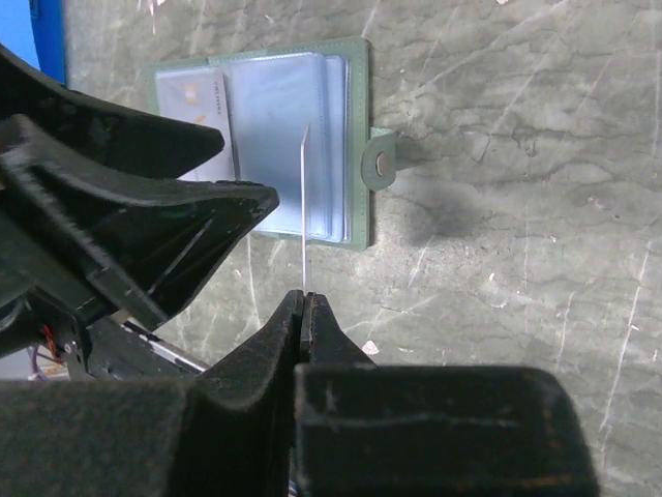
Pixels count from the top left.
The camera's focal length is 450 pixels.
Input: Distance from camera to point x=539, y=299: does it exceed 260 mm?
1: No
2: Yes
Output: 1
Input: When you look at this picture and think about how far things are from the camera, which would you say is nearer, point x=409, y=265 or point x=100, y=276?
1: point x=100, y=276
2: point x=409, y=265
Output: 1
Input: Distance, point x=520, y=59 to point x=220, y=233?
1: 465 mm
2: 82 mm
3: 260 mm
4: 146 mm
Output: 4
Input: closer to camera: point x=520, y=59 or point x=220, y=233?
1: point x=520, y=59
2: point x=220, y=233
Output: 1
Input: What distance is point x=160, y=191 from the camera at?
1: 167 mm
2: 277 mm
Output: 1
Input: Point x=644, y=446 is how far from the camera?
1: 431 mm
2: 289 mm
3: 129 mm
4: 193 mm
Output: 4
